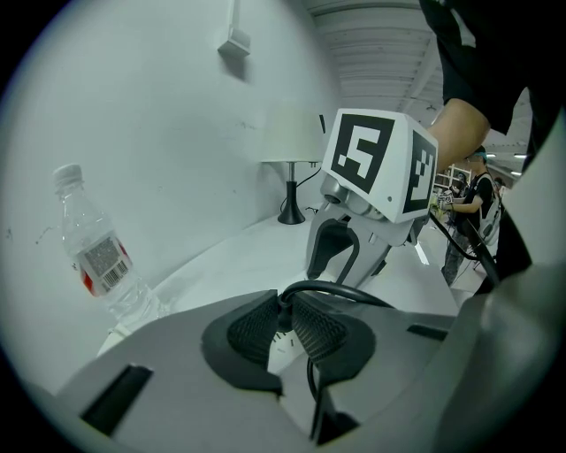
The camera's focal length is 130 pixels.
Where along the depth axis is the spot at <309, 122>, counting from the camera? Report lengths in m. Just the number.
0.287
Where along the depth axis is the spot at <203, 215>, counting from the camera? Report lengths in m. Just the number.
0.298
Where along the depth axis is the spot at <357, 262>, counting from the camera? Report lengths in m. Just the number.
0.114
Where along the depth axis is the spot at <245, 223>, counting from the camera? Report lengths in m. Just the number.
0.421
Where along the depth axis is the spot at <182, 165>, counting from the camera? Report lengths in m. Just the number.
0.228
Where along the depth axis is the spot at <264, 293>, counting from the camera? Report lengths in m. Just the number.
0.101
